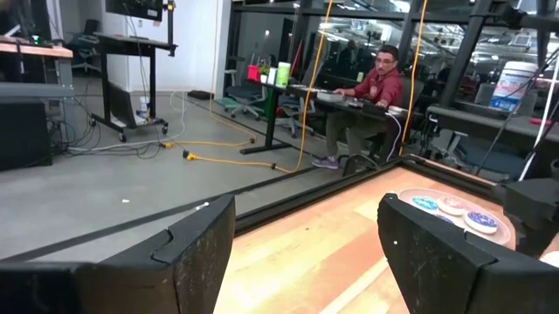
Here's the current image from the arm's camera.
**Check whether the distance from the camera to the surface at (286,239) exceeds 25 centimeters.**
Yes

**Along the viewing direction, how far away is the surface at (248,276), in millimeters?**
It's 319 millimeters away.

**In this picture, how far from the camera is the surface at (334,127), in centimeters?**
I'd estimate 248.8 centimeters.

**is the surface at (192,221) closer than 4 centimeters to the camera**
No

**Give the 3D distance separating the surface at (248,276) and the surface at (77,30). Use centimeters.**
Looks like 432.7 centimeters.

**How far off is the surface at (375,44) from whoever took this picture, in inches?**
Close to 131.2 inches.

